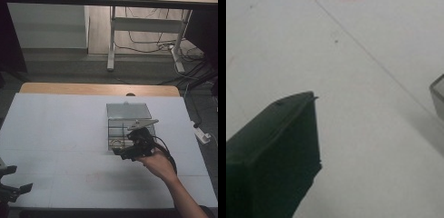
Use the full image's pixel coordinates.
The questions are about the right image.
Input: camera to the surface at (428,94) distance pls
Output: 202 millimeters.
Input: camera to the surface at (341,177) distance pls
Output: 200 millimeters.
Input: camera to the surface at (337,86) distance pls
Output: 230 millimeters.
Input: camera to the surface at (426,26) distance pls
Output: 225 millimeters.
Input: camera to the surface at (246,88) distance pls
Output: 258 millimeters.
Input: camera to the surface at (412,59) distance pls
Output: 217 millimeters.
